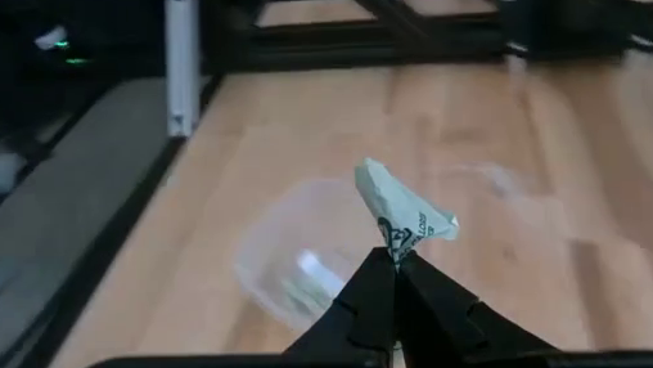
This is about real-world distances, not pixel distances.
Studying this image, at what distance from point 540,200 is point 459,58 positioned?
20.6 centimetres

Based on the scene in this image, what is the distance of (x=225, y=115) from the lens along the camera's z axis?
1.434 feet

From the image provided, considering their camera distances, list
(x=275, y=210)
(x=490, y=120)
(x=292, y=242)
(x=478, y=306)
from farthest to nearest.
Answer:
(x=490, y=120)
(x=275, y=210)
(x=292, y=242)
(x=478, y=306)

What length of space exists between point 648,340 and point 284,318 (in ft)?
0.673

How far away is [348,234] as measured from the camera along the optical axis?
0.295 metres

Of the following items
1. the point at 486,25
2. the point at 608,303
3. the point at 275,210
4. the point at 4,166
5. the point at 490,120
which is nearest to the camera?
the point at 608,303

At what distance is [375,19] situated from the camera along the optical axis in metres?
0.482

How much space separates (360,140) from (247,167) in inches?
4.00

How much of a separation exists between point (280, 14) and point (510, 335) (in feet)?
1.885

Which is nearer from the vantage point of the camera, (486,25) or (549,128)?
(549,128)

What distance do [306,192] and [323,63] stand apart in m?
0.195

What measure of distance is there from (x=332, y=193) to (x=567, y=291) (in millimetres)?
175

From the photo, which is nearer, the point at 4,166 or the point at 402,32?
the point at 402,32

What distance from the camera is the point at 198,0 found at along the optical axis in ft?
1.445

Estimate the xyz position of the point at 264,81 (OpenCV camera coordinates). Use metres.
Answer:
(-0.068, -0.113, 0.470)

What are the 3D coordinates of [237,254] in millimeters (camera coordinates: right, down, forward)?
(-63, 50, 303)

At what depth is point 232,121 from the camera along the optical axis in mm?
425

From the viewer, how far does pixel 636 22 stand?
369 millimetres

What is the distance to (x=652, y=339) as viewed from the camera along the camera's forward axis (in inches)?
8.10

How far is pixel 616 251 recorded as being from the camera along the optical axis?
24.5 cm

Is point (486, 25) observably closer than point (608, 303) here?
No

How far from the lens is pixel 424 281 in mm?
82

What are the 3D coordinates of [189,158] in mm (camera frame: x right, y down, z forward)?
(-125, -23, 394)
